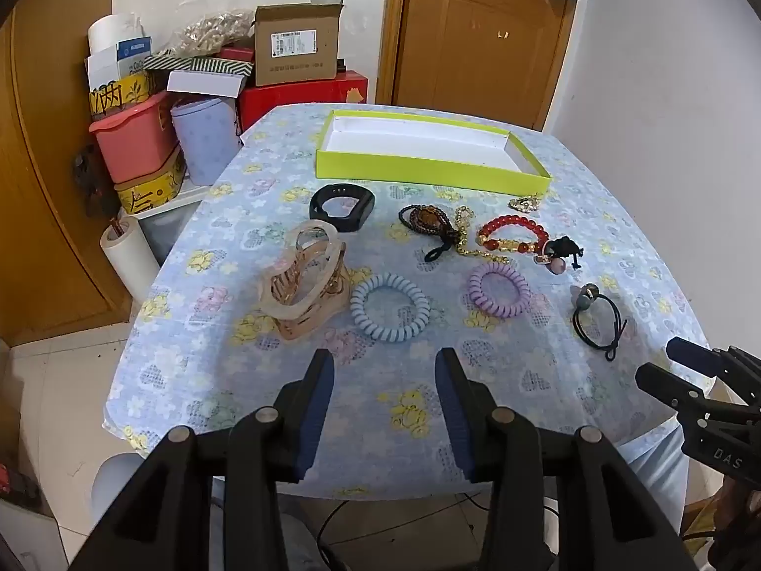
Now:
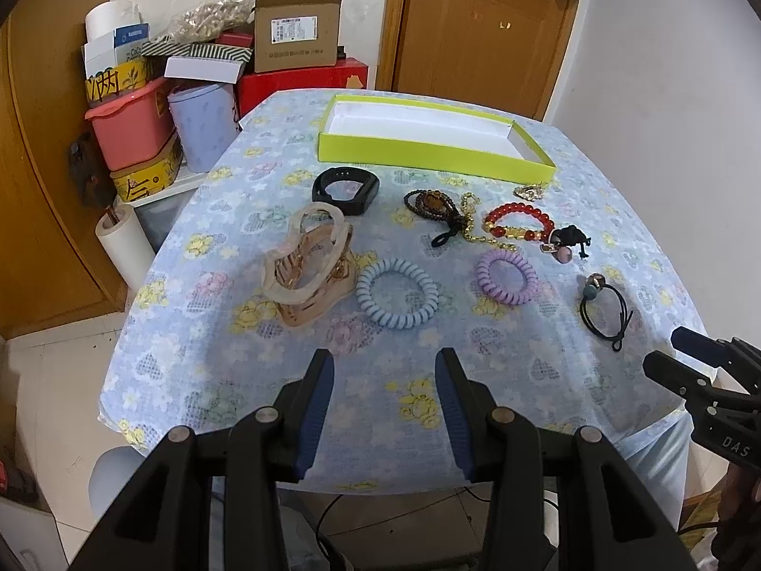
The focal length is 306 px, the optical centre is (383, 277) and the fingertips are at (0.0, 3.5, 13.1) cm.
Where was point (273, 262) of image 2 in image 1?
[269, 278]
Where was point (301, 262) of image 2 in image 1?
[298, 278]
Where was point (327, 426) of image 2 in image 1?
[325, 430]
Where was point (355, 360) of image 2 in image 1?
[348, 371]
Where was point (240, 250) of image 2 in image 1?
[239, 266]
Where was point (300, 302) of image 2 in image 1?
[295, 317]
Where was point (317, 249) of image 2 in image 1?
[313, 265]
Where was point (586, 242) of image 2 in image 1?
[579, 253]
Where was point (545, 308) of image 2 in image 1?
[537, 320]
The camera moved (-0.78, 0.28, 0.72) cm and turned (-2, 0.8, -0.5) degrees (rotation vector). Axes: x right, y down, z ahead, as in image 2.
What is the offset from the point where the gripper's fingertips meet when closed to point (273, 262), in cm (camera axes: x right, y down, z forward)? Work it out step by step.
Match in image 1: (269, 278)
Lens distortion: small
With the camera's turn undone = (269, 278) rotated by (2, -0.8, 0.5) degrees = (264, 266)
Parallax in x = 264 - 273 = -9 px, too small to triangulate
Depth by eye ≈ 16.1 cm
Right of the camera ≈ -6.1 cm
Down from the camera ≈ -0.8 cm
Offset = (right, down, depth) - fingertips = (-6.1, -0.8, 16.1) - (0.0, 3.5, 13.1) = (-6.1, -4.3, 3.0) cm
Between the fingers? no
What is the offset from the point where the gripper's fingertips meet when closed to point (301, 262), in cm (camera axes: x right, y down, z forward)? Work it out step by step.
Match in image 1: (298, 278)
Lens distortion: small
With the camera's turn undone = (298, 278) rotated by (2, -0.8, 0.5) degrees = (293, 267)
Parallax in x = 293 - 301 = -8 px, too small to triangulate
Depth by eye ≈ 19.7 cm
Right of the camera = (x - centre x) × depth / focal length = (301 - 383) × 19.7 / 306 = -5.3 cm
Down from the camera = (y - centre y) × depth / focal length = (262 - 277) × 19.7 / 306 = -1.0 cm
Offset = (right, down, depth) - fingertips = (-5.3, -1.0, 19.7) - (0.0, 3.5, 13.1) = (-5.3, -4.5, 6.6) cm
Between the fingers? no
